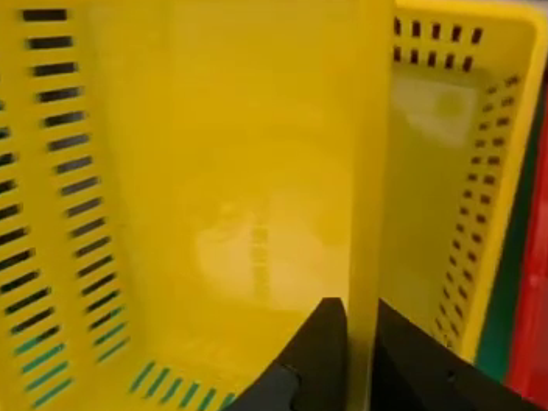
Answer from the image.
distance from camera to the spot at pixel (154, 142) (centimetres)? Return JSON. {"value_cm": 17.0}
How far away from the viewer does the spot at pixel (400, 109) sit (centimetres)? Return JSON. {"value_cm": 20.3}
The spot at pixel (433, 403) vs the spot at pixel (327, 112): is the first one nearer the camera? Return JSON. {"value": true}
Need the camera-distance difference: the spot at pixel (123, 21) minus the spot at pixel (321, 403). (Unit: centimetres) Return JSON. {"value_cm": 10.1}
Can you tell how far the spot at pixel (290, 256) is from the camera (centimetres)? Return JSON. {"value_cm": 16.5}
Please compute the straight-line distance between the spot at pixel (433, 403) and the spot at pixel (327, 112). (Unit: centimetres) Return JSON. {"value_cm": 10.1}
